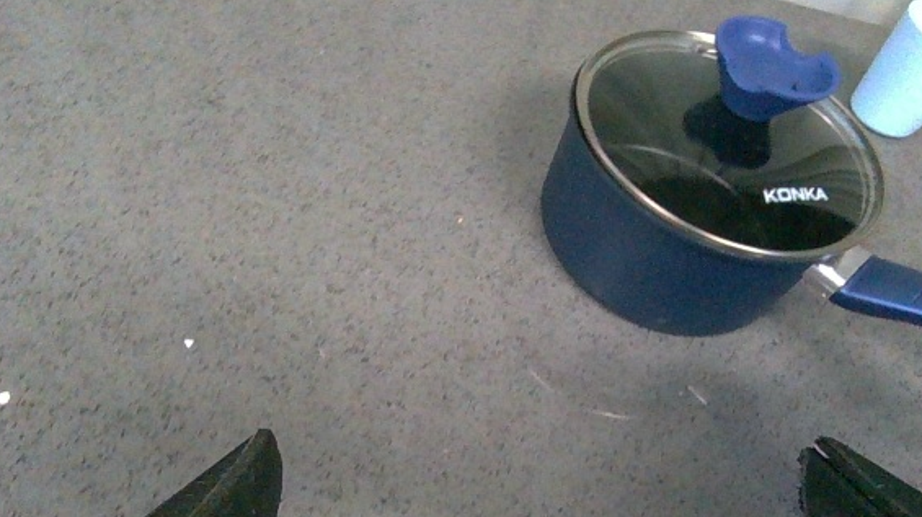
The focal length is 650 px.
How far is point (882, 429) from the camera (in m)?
0.356
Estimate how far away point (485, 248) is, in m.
0.372
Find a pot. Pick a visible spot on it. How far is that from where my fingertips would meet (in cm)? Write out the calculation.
Where the fingertips would meet: pixel (532, 457), depth ~ 10.2 cm
Pot: pixel (674, 237), depth ~ 29.5 cm
Ahead = object depth - fingertip depth = 29.5 - 10.2 = 19.3 cm
Right of the fingertips ~ 8.2 cm
Down from the fingertips ~ -5.9 cm
Straight-line distance = sqrt(ahead**2 + right**2 + down**2) = sqrt(19.3**2 + 8.2**2 + (-5.9)**2) = 21.8 cm
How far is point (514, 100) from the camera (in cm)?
45.1
